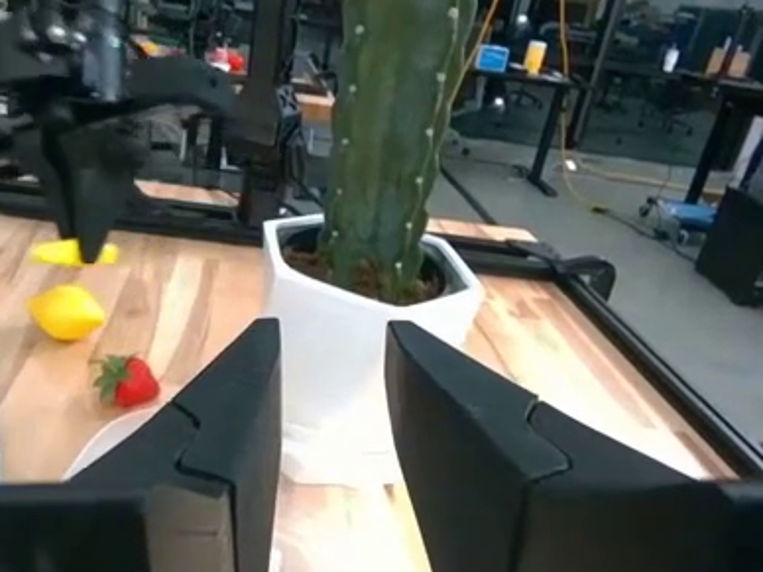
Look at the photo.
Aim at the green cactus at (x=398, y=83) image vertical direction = Up
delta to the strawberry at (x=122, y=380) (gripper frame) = Left: 12.5 centimeters, down: 19.2 centimeters, forward: 28.5 centimeters
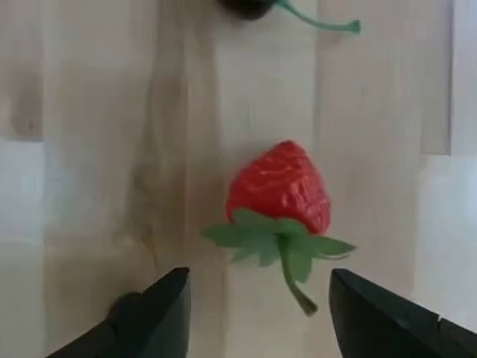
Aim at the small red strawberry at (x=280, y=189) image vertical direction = Up
